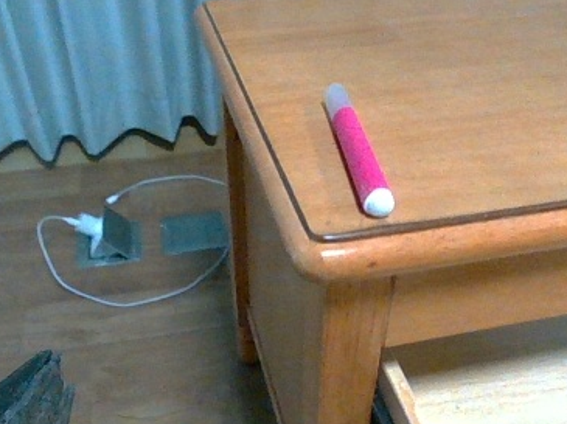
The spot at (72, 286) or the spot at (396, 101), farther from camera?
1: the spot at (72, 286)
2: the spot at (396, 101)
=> 1
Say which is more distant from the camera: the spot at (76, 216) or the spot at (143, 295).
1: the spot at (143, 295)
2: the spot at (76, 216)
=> 2
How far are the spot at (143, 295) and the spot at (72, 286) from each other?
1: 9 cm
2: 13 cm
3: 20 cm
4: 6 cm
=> 2
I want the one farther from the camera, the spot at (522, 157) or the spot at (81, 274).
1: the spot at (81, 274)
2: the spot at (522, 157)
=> 1
